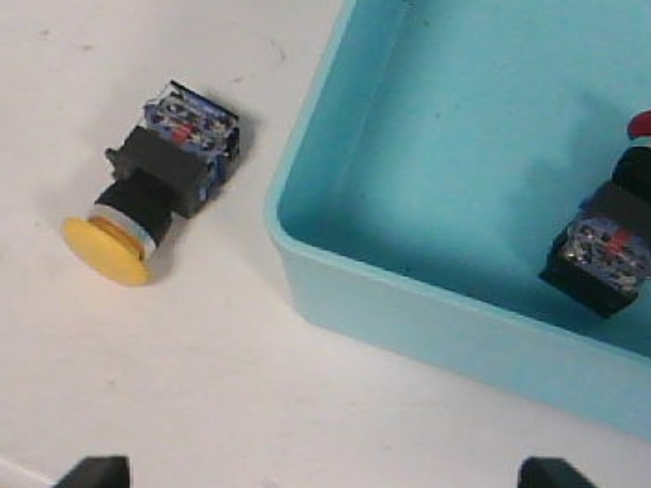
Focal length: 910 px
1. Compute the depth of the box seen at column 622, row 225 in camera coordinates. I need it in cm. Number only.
35.4
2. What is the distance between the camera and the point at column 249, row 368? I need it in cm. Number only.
36.1
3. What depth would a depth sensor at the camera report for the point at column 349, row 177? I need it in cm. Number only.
38.7
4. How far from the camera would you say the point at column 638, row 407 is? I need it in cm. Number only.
30.9
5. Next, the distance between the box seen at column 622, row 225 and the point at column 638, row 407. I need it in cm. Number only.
7.8
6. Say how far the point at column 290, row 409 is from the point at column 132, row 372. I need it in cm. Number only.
6.4
